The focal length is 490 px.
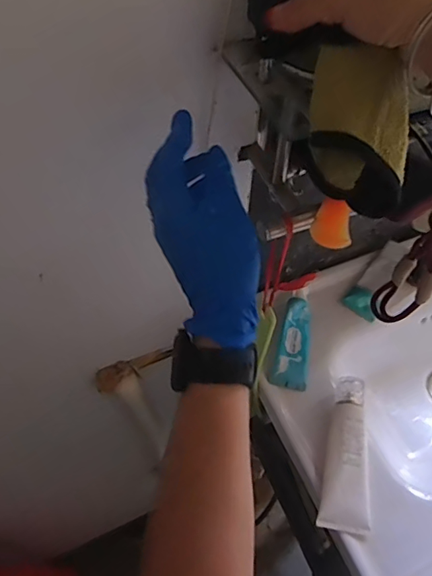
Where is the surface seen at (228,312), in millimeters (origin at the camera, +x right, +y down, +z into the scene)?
(8, 16, 314)

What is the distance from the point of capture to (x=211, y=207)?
0.32 meters

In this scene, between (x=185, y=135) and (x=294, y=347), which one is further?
(x=294, y=347)

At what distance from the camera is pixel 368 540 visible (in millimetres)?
523

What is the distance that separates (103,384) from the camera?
26.79 inches

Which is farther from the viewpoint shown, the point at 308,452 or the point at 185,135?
the point at 308,452

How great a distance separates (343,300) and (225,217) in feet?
1.39

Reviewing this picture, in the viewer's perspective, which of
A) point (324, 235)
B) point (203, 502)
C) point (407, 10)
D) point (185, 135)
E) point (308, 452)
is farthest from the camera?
point (308, 452)

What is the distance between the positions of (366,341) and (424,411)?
132mm

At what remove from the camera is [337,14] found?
27.6 centimetres

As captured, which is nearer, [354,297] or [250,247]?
[250,247]

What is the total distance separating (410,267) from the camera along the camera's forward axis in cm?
45.2

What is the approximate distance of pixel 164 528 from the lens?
31.2 cm

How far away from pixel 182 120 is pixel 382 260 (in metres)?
0.45

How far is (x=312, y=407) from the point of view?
0.61m

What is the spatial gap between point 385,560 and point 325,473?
0.343 ft

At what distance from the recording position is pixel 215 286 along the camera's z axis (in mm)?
323

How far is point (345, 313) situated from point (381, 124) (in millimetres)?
471

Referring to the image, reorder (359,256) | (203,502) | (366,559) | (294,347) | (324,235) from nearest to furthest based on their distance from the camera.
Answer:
(203,502) < (324,235) < (366,559) < (294,347) < (359,256)

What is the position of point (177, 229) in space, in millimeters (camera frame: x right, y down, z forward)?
(-26, -39, 331)

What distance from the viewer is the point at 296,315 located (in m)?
0.66

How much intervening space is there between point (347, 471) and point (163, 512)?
296 mm

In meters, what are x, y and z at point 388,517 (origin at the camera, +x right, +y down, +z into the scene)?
(0.195, 0.258, 0.539)
